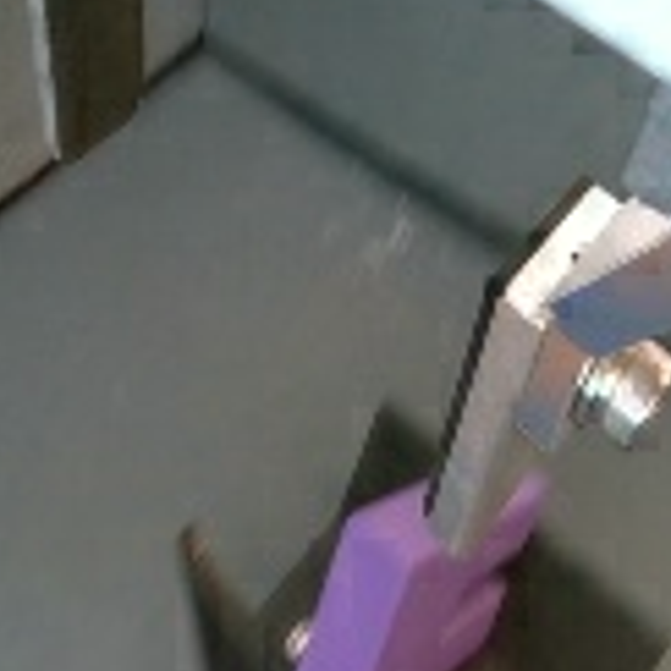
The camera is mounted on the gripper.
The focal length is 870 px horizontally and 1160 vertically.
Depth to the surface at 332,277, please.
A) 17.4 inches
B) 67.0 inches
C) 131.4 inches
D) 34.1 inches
A)

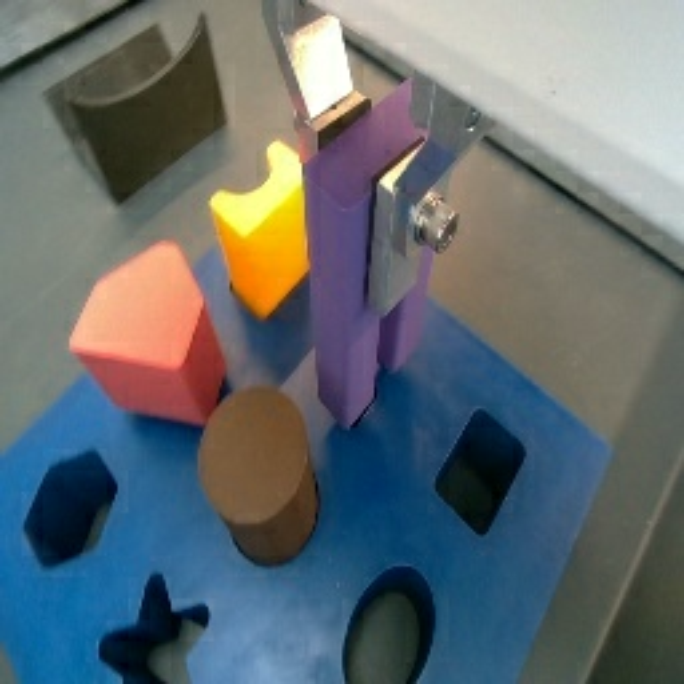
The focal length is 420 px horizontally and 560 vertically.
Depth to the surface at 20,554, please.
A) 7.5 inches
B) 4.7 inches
A)

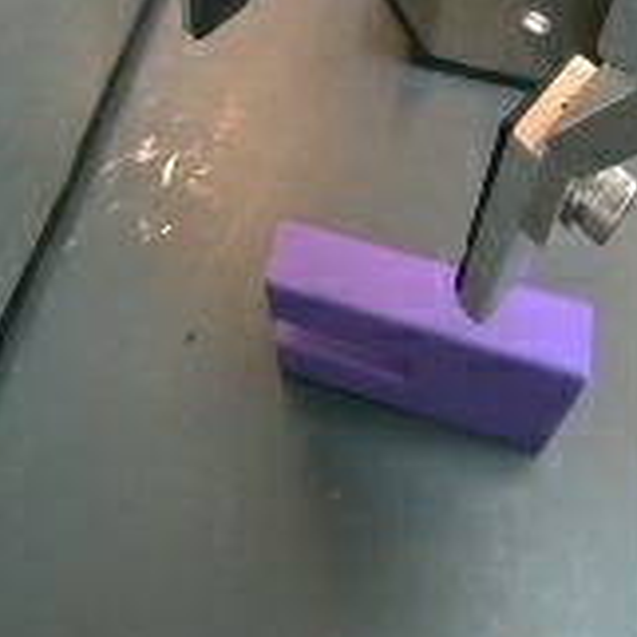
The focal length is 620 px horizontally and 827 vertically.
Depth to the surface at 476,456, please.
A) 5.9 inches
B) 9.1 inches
B)

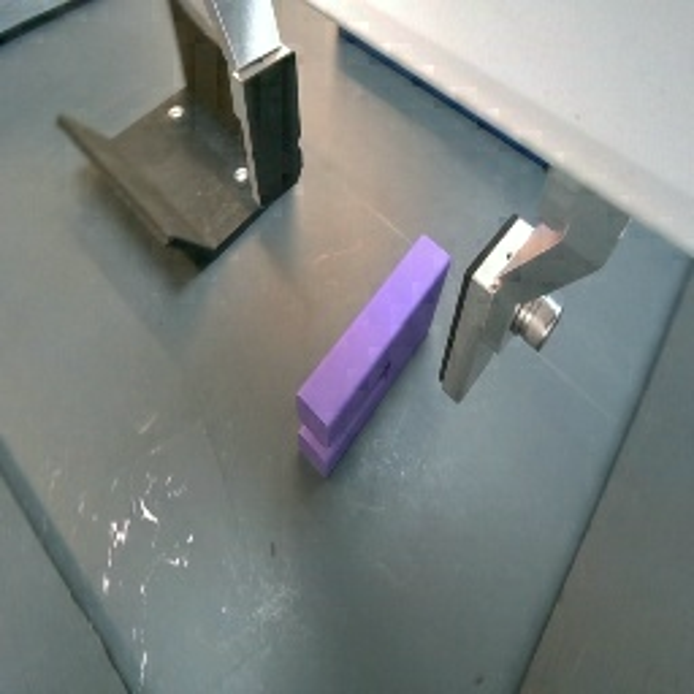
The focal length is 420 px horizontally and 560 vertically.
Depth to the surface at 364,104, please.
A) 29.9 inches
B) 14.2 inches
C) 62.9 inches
B)

